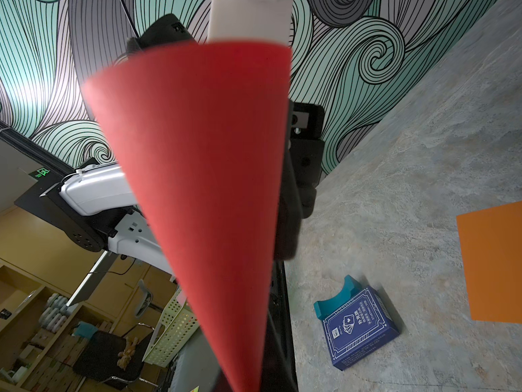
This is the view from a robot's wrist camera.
The orange paper located at <511, 237>: still ahead of the fingertips after they advance 80 mm in the direction they face?
yes
The orange paper located at <511, 237> on the left side of the tool?
no
